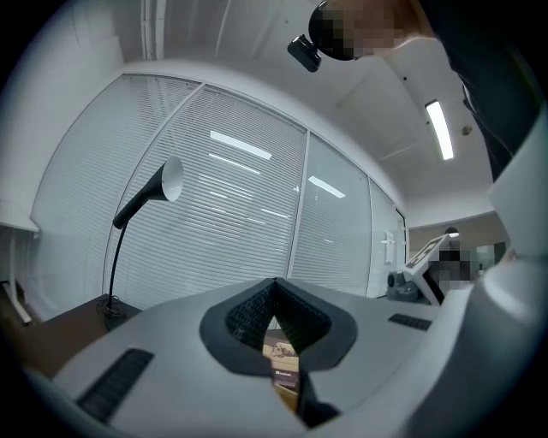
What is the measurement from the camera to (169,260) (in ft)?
1.726

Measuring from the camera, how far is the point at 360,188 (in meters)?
1.340

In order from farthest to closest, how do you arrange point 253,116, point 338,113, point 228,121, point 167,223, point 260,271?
point 338,113 → point 253,116 → point 228,121 → point 260,271 → point 167,223

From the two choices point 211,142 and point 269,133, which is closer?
point 211,142

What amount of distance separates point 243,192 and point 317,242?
0.622m

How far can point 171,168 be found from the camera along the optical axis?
33.3 centimetres

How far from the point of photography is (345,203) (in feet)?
3.759

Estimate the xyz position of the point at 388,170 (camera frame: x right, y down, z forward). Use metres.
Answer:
(2.347, -0.964, 2.055)

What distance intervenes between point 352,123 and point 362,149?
56.6 cm

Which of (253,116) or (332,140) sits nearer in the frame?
(253,116)

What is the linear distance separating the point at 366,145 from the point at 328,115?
0.939 meters

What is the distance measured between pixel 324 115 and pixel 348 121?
2.213 ft

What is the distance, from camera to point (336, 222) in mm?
1039

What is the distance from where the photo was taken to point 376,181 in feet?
5.161

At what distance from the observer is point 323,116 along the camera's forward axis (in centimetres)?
133.6

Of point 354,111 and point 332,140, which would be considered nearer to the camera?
point 332,140

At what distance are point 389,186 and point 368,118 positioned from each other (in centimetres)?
129.2

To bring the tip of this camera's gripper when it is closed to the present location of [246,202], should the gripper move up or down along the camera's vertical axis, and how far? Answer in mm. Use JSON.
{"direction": "up", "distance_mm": 143}

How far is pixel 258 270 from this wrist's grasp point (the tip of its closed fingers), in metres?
0.652

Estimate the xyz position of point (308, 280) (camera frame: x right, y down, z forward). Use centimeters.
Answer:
(24.0, 43.3, 82.4)

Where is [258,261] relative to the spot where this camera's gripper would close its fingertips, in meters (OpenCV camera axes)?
(-0.097, 0.198, 0.604)

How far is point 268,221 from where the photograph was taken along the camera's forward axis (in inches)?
30.95

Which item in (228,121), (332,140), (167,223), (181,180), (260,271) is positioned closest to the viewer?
(181,180)

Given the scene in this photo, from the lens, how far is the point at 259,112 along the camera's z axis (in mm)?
929

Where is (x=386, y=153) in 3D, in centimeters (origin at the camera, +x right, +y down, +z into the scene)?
(250.3, -142.5, 215.6)

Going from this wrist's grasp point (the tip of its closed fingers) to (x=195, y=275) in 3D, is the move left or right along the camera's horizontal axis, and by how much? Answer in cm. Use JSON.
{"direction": "left", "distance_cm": 40.3}

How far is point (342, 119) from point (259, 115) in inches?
58.92
